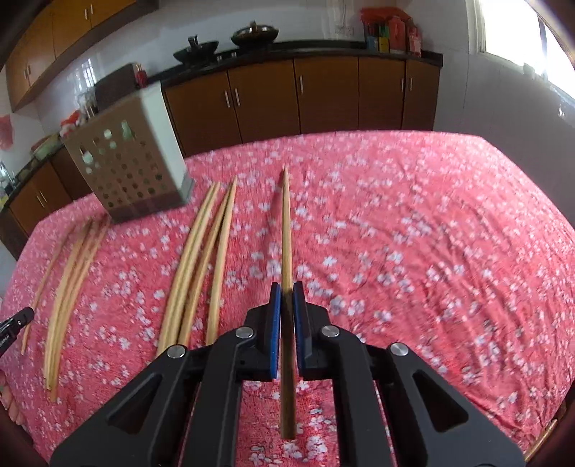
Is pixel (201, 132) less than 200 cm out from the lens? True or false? true
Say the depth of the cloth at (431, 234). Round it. The distance between the lens and the cloth at (431, 234) is 18 cm.
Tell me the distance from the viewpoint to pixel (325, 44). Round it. The depth at pixel (325, 44) is 131 cm.
